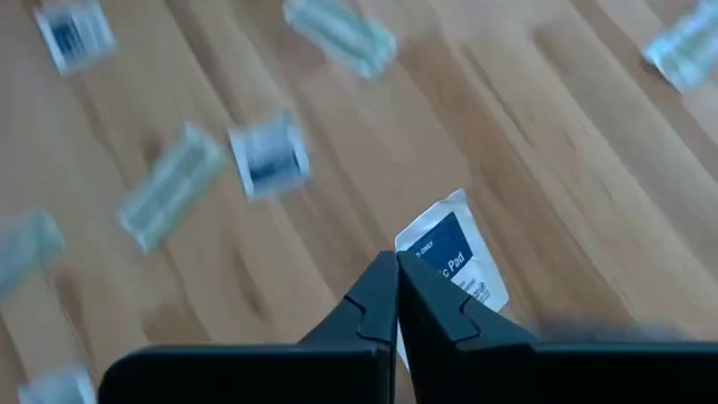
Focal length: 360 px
pixel [598, 77] depth (from camera):
11 inches
pixel [19, 66] camera range:
12 inches
point-to-point distance pixel [522, 92]–pixel [638, 222]:
5 inches
estimated depth of pixel [638, 222]:
10 inches
distance between pixel [263, 262] and pixel [681, 164]:
12 inches
distance camera to pixel [522, 92]:
11 inches
pixel [29, 205] z distance from camera:
11 inches
